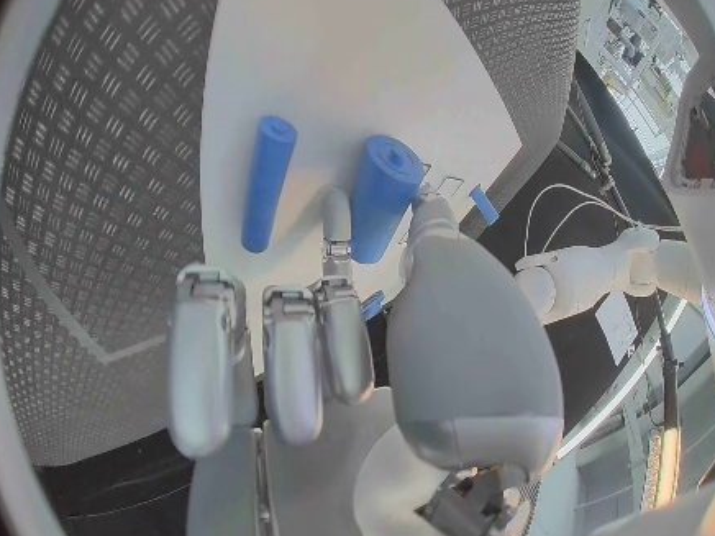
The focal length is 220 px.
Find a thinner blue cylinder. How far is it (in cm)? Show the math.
Location: (266, 179)
Edges: (253, 251), (279, 119)
Size in the image = √((279 − 253)² + (251 − 119)²) = 135 px
Actual size ≈ 4.8 cm
Distance = focal length × actual size / size in the image = 220 × 4.8 / 135 = 7.8 cm
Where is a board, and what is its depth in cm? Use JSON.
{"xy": [318, 18], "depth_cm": 5.4}
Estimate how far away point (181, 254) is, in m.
0.085
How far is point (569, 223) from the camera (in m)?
0.595
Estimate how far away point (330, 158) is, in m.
0.104
